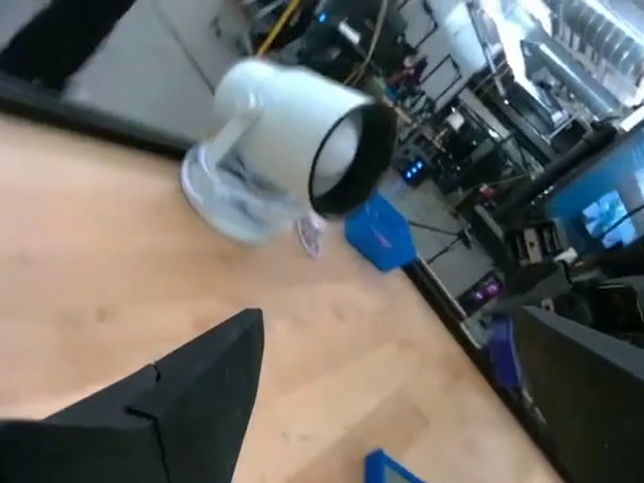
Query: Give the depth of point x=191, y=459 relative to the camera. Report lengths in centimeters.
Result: 7.0 centimeters from the camera.
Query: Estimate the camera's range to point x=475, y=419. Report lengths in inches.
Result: That's 21.4 inches.
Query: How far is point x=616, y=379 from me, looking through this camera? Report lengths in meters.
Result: Around 0.068 meters.
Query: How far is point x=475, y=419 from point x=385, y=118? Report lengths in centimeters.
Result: roughly 39.8 centimeters
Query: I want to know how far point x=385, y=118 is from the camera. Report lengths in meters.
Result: 0.385 meters or so.
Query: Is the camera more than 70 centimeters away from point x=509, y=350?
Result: nope
